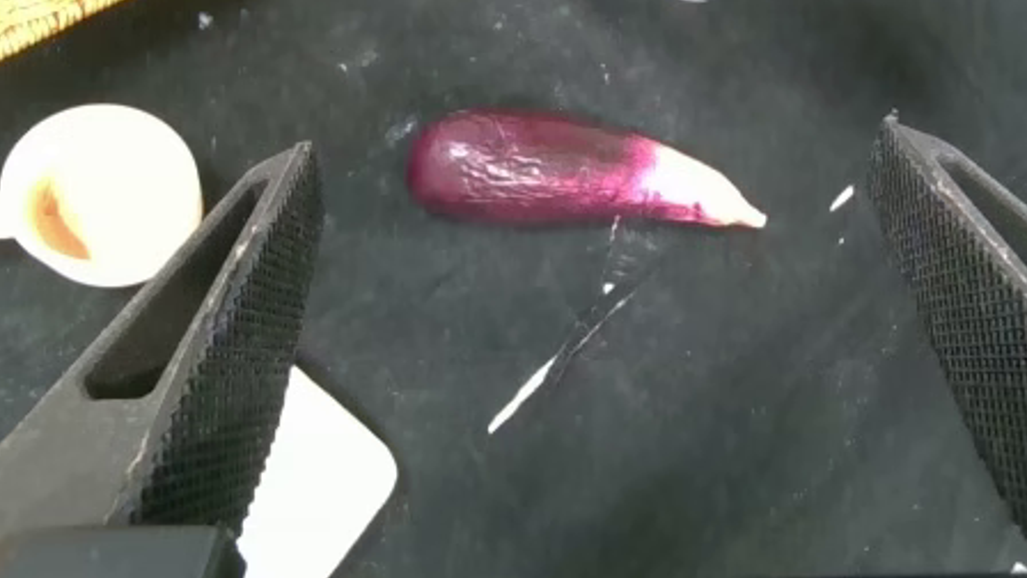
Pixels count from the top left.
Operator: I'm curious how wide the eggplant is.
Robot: 40 millimeters
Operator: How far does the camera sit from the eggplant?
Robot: 300 millimeters
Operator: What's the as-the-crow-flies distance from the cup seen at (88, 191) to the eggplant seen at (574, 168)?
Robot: 175 millimeters
